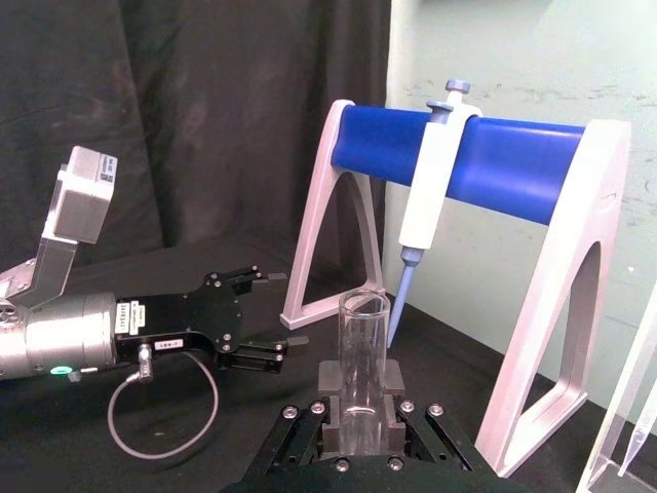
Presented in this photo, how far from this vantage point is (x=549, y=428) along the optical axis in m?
0.361

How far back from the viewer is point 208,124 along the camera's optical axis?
0.711m

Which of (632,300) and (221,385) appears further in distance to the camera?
(632,300)

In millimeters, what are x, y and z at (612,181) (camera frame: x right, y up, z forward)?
(186, 43, 263)

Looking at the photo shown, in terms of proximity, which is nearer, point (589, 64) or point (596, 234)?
point (596, 234)

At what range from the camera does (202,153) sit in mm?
725

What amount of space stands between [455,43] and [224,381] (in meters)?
0.686

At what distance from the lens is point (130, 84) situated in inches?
24.31

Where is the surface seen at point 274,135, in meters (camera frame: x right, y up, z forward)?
(-0.103, 0.216, 0.779)

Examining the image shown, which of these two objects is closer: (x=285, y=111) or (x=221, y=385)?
(x=221, y=385)

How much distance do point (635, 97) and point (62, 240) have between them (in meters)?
0.685

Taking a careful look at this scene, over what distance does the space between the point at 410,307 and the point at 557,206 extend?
0.332m

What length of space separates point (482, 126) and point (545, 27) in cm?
43.2

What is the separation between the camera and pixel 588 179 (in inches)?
9.97

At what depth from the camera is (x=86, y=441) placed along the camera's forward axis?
1.151 feet

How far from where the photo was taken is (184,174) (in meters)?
0.721

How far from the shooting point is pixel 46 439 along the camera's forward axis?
35.2 cm
